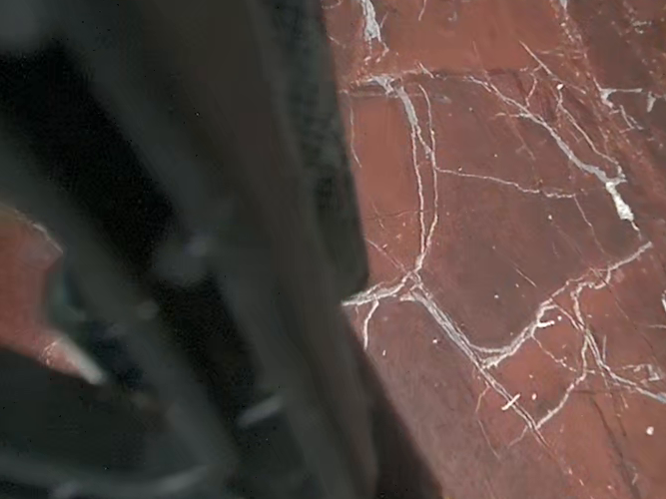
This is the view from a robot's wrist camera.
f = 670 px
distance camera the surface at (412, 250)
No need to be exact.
32 centimeters
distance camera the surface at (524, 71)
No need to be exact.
33 centimeters
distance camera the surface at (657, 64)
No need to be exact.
32 centimeters
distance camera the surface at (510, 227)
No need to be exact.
31 centimeters
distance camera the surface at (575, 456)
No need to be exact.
28 centimeters
